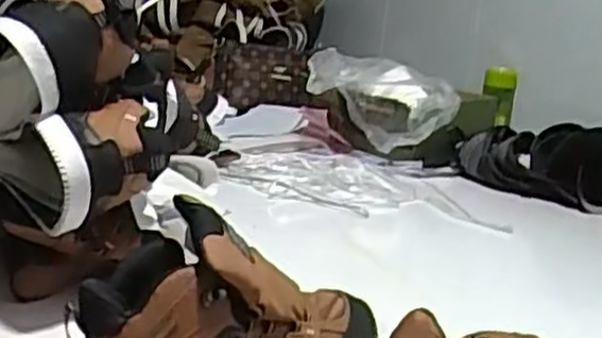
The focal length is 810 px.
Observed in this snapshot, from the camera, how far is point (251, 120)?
1790 millimetres

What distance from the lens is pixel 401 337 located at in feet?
2.042

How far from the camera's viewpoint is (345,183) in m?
1.343

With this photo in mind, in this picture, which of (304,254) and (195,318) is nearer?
(195,318)

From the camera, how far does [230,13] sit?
2177mm

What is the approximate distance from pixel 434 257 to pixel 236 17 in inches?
44.05

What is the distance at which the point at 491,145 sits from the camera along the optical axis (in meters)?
1.518

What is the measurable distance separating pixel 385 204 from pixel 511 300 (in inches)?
9.33

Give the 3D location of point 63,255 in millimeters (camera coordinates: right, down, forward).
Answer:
(-238, 87, 800)

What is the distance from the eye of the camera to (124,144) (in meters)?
0.765

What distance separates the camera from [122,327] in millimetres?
519

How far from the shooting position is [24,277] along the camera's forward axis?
30.88 inches

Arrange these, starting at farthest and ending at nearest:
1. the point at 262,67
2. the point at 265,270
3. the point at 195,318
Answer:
the point at 262,67 > the point at 265,270 > the point at 195,318

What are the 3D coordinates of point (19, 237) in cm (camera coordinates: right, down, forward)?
(-27.5, 6.7, 77.7)

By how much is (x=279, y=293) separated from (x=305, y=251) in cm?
60.4

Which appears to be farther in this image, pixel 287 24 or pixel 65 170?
pixel 287 24

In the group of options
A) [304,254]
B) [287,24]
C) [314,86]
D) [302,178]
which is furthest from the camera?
[287,24]

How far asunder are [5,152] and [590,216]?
3.183ft

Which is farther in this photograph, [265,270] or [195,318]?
[265,270]

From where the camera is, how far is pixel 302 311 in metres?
0.626

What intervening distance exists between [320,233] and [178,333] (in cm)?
69.2

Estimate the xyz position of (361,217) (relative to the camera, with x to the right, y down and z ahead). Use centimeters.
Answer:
(9.0, 7.2, 121.7)

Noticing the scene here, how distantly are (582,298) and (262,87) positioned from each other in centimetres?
90.0
